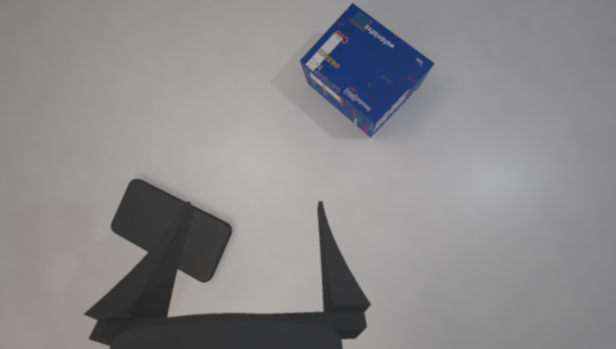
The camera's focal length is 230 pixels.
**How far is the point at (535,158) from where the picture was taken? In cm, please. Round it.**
24

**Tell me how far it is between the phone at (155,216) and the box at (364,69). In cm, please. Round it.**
30

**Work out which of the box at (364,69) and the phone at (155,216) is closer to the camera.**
box

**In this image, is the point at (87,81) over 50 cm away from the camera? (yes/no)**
no

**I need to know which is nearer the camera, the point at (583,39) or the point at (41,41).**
point at (583,39)

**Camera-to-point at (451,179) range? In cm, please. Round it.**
25

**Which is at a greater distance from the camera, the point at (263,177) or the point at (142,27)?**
point at (142,27)

